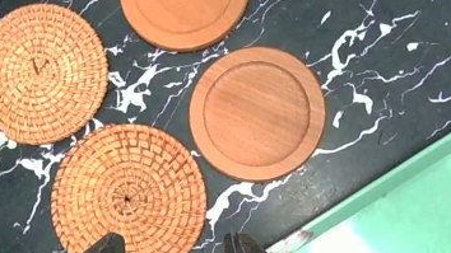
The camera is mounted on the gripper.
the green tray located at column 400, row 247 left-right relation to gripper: right
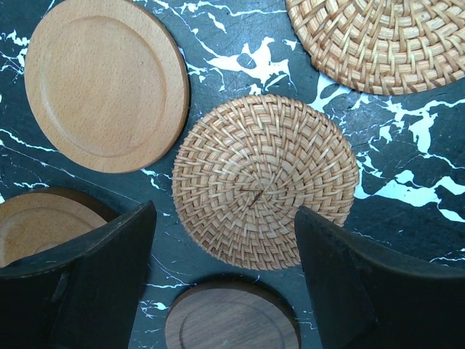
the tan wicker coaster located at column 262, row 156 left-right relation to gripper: right
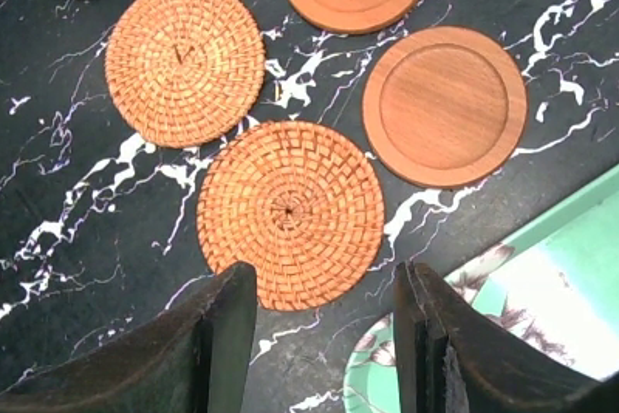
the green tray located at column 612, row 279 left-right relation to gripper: right
